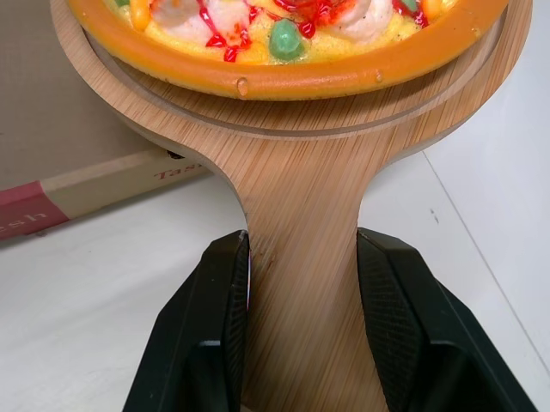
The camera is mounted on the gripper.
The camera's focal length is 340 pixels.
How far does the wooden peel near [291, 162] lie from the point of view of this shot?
104 mm

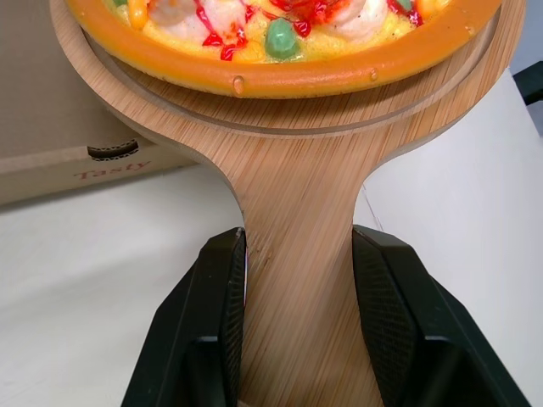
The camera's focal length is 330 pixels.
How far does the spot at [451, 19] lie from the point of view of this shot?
103 mm

